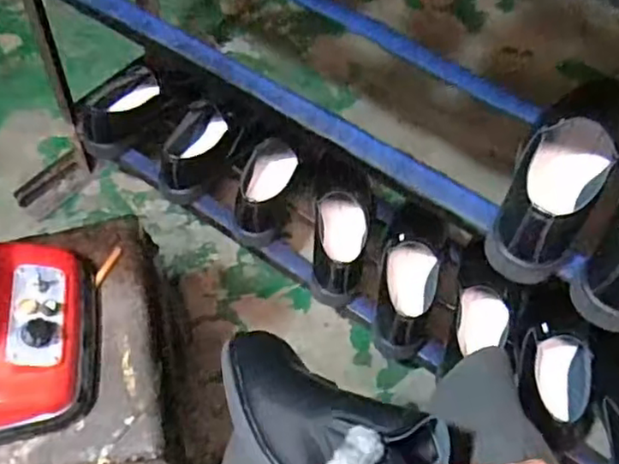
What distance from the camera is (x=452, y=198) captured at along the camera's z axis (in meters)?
0.656

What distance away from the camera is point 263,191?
955 mm

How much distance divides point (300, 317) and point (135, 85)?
0.456m

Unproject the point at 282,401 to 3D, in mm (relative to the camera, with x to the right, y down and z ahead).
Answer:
(-17, 107, 407)

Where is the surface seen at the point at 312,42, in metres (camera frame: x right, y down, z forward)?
(0.006, -0.396, 1.345)

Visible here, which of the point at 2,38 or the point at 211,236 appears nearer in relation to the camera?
the point at 211,236

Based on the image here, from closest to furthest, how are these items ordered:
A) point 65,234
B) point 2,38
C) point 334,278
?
point 65,234, point 334,278, point 2,38

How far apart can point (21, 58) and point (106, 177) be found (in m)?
0.353

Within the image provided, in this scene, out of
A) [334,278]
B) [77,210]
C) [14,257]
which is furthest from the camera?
[77,210]

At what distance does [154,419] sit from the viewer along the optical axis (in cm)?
63.2

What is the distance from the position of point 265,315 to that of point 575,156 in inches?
20.59

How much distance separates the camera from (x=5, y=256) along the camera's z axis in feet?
2.105

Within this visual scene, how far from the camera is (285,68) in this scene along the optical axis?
1.338 meters

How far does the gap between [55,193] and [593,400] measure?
2.872 ft

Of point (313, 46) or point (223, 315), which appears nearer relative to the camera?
point (223, 315)

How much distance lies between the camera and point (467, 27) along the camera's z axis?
1434mm

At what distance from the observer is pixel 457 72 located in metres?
0.761

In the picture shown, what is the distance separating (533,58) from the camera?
1.321 metres

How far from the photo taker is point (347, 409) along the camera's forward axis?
38.8 cm

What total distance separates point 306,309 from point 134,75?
0.465m

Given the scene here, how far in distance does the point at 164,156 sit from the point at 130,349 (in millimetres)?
363

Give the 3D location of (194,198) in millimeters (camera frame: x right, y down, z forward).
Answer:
(-175, -52, 991)

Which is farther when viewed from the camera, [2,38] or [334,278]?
[2,38]
